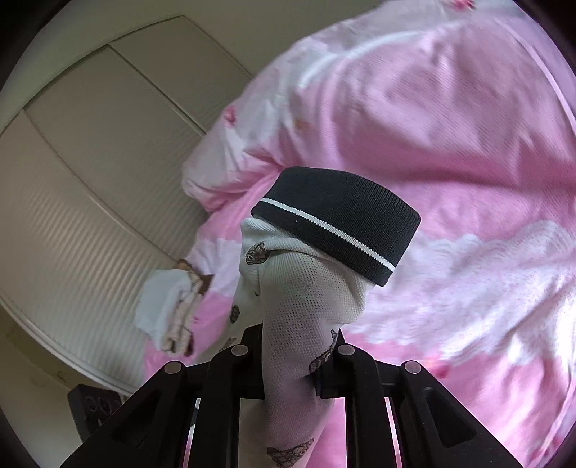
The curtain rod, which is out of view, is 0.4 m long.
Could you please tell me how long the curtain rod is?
The curtain rod is 0.4 m long.
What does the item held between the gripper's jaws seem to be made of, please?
It seems to be made of soft, flexible fabric.
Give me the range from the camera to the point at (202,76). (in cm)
131.9
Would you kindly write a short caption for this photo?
A black gripper holds a bunched, light patterned cloth with a dark band beside pink and white bedding.
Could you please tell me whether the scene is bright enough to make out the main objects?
Yes, the lighting is soft but bright enough to see the main objects clearly.
